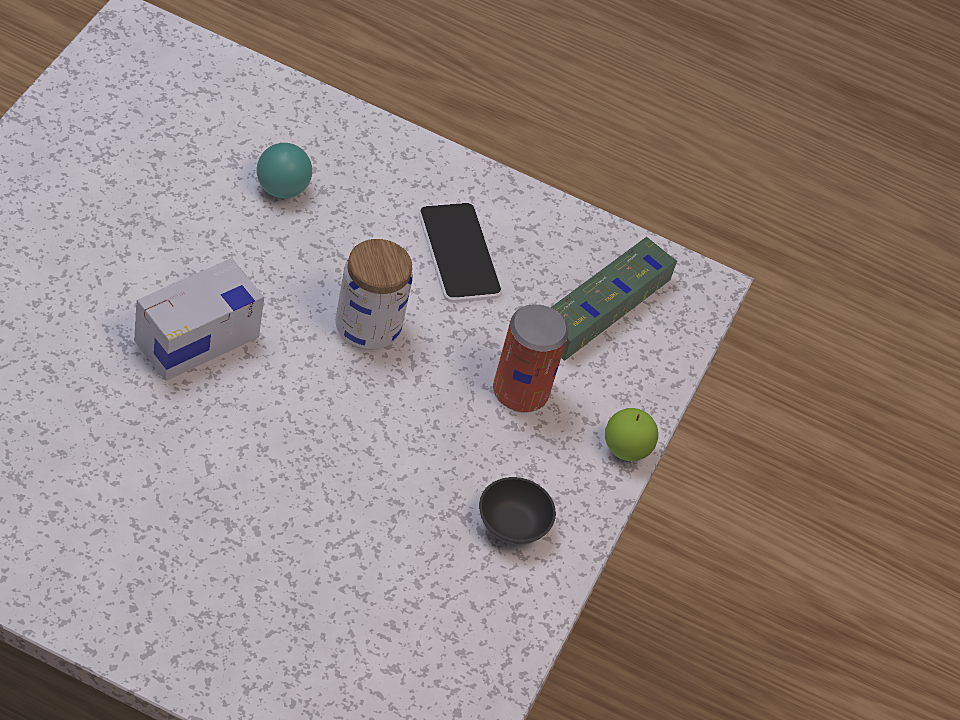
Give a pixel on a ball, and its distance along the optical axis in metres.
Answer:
(284, 170), 2.545 metres

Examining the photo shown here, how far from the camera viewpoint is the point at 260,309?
2.416 metres

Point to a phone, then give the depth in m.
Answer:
(460, 252), 2.577 m

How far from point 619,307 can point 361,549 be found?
0.456 m

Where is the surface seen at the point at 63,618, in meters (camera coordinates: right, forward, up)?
(-0.424, 2.195, -0.263)

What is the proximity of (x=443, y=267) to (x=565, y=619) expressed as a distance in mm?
487

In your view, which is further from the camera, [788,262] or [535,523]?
[788,262]

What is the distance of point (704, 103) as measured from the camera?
3852mm

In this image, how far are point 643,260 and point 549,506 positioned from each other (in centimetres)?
37.9

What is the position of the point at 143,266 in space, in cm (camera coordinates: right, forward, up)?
(-39.0, 249.5, 10.8)

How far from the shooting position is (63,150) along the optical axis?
2585 millimetres

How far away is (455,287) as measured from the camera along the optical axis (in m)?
2.542

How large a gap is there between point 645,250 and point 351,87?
1.266 meters

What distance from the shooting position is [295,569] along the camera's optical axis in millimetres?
2276

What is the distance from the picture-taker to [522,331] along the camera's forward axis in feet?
7.769

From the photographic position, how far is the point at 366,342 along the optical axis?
2457 millimetres

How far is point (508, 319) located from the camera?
2536 millimetres

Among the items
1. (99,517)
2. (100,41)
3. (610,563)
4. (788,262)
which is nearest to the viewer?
(99,517)

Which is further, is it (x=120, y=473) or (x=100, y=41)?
(x=100, y=41)
